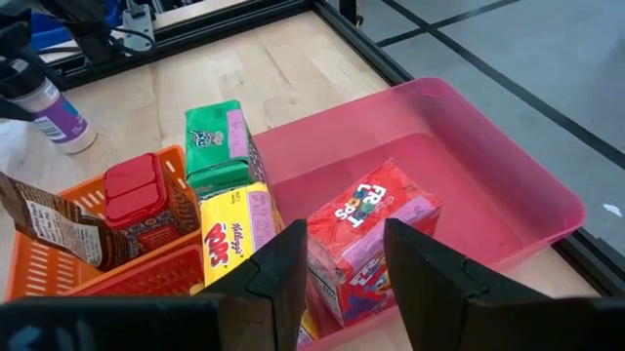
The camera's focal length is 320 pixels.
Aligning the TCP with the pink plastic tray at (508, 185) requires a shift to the right.
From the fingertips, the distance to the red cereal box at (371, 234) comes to 1.9 inches.
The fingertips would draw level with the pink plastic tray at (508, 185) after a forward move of 6.2 inches.
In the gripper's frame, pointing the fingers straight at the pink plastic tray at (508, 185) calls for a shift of 6.2 inches right and 1.8 inches down.
